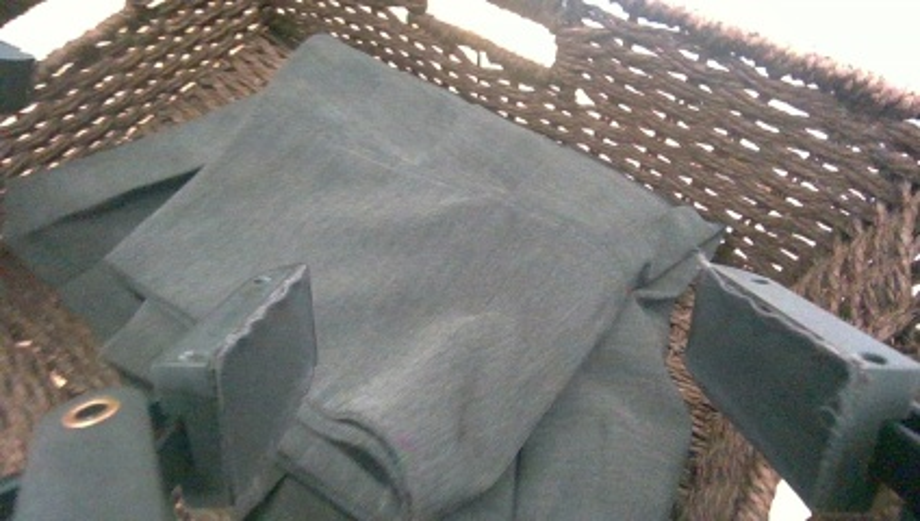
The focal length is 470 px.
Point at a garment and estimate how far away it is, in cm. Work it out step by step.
Position in the image: (500, 261)
Edge pixels: (167, 199), (686, 438)
Apparent span = √((686 - 167)² + (438 - 199)²) = 571 px
True span ≈ 24.5 cm
Depth = focal length · true span / apparent span = 470 · 24.5 / 571 = 20.2 cm
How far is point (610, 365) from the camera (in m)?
0.195
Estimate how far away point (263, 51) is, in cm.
33.2
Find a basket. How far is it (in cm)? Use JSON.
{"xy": [771, 137], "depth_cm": 19.2}
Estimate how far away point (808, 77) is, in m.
0.169
